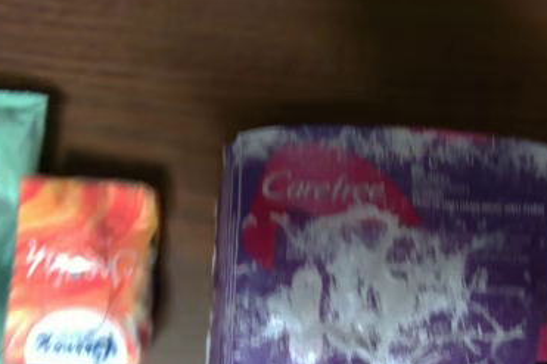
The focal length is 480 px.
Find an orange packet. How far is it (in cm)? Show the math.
Location: (77, 324)
Edge pixels: (14, 271), (151, 279)
Apparent size = √((151 − 14)² + (279 − 271)²) = 137 px
Actual size ≈ 4.9 cm
Depth = focal length × actual size ÷ apparent size = 480 × 4.9 ÷ 137 = 17.2 cm
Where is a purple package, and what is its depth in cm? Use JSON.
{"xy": [392, 226], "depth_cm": 15.9}
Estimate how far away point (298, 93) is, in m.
0.221
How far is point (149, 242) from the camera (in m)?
0.193
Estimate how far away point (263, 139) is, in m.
0.160
